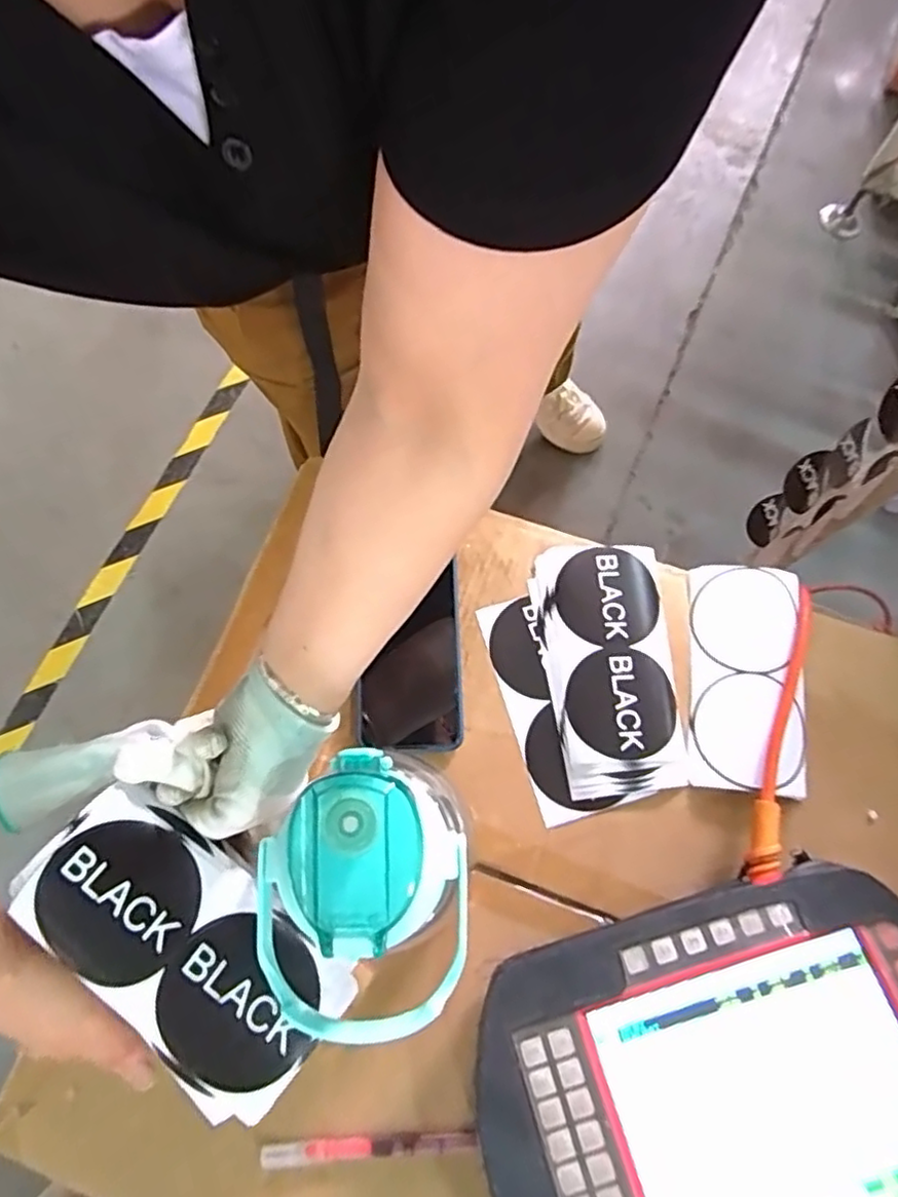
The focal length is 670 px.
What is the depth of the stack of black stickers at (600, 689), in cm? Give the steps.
Edges: (586, 546), (630, 799)
Physical size ~ 19.1 cm
Size in pixels = sqrt((630 - 586)**2 + (799 - 546)**2) = 257 px
Depth = focal length * physical size / size in pixels = 670 * 19.1 / 257 = 49.8 cm
